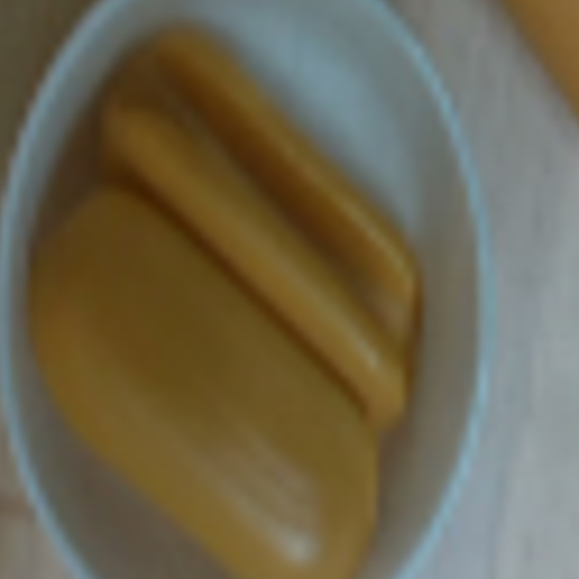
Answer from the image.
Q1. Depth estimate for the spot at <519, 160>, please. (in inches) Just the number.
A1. 11.5

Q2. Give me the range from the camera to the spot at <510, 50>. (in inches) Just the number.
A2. 11.4

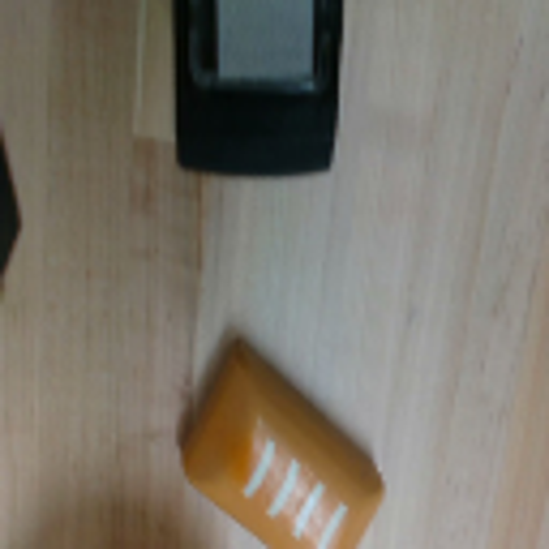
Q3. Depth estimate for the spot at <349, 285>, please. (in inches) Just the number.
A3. 9.8

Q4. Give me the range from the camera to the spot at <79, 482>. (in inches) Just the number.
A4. 9.9

